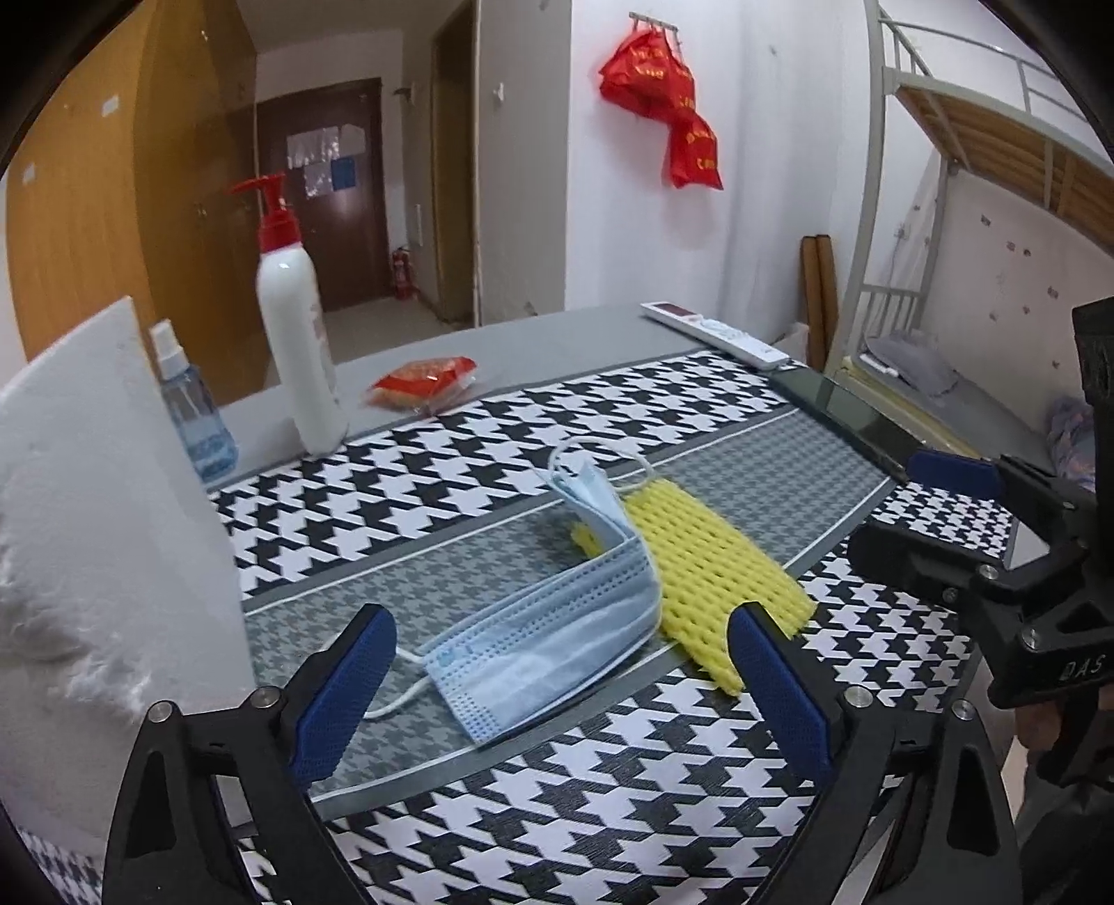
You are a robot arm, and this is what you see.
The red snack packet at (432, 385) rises 1.1 inches from the table.
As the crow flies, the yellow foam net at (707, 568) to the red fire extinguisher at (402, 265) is 143.4 inches.
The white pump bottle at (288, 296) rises 6.5 inches from the table.
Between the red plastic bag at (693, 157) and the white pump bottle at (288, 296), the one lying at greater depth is the red plastic bag.
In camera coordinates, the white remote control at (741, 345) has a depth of 15.7 inches.
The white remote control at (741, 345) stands 0.9 inches high.
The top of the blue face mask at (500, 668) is 2.0 inches above the table.
